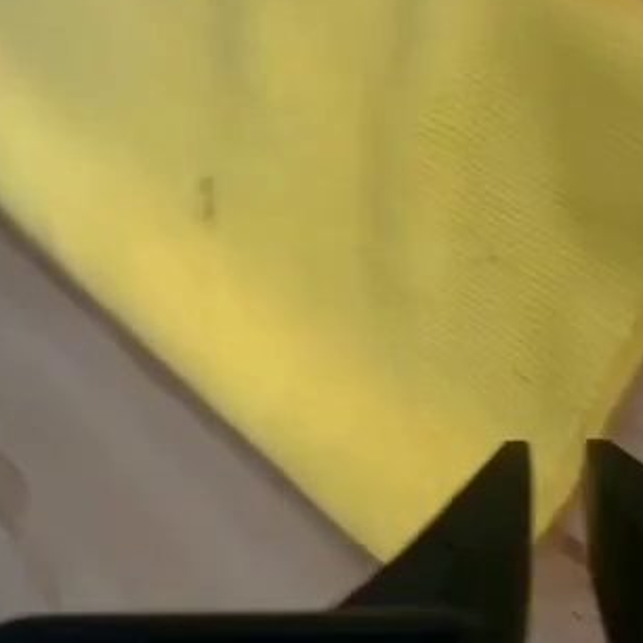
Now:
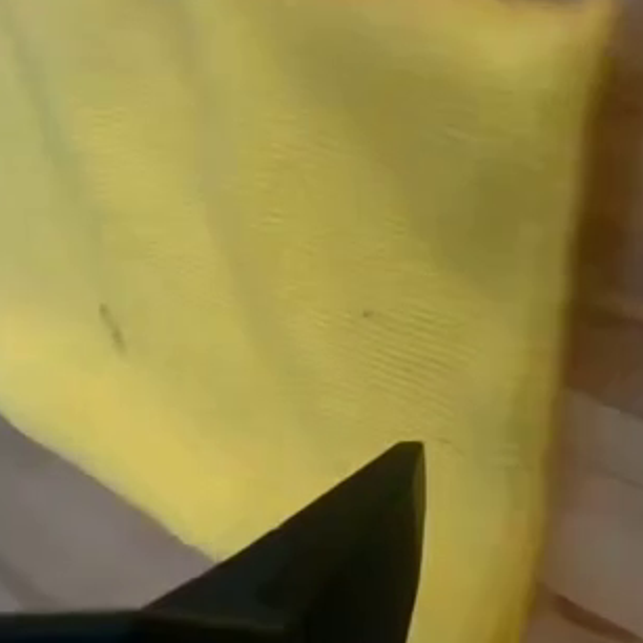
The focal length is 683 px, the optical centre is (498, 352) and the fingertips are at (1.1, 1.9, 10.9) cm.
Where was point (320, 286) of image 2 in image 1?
[455, 224]
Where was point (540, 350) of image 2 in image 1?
out of view
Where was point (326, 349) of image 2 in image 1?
[432, 274]
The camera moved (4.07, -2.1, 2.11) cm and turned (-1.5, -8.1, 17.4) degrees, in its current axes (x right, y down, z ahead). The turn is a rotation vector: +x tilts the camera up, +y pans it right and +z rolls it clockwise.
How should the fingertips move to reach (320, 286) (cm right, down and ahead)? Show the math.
Match in image 1: (455, 224)
Lens distortion: small
With the camera's turn undone = (455, 224) rotated by (1.5, 8.1, -17.4) degrees = (511, 210)
Parallax in x = 511 - 320 = 191 px
Pixels from centre = 511 - 498 = 13 px
Depth = (focal length * move right - pixels from centre * move ahead) / parallax = (683 * 4.07 - 13 * 2.11) / 191 = (2779.81 - 27.43) / 191 = 2752.38 / 191 = 14.4 cm
Right of the camera = (x - centre x) * depth / focal length = (320 - 498) * 14.4 / 683 = -3.8 cm
Down from the camera = (y - centre y) * depth / focal length = (286 - 352) * 14.4 / 683 = -1.4 cm
Offset = (right, down, depth) - fingertips = (-3.8, -1.4, 14.4) - (1.1, 1.9, 10.9) = (-4.9, -3.3, 3.5) cm
Between the fingers? no
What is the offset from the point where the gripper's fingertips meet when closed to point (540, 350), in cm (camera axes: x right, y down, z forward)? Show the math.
Match in image 1: out of view, so can't triangulate
Depth ≈ 12.2 cm
Right of the camera = (x - centre x) * depth / focal length = (540 - 498) * 12.2 / 683 = 0.8 cm
Down from the camera = (y - centre y) * depth / focal length = (350 - 352) * 12.2 / 683 = 0.0 cm
Offset = (right, down, depth) - fingertips = (0.8, 0.0, 12.2) - (1.1, 1.9, 10.9) = (-0.3, -1.9, 1.3) cm
Between the fingers? no
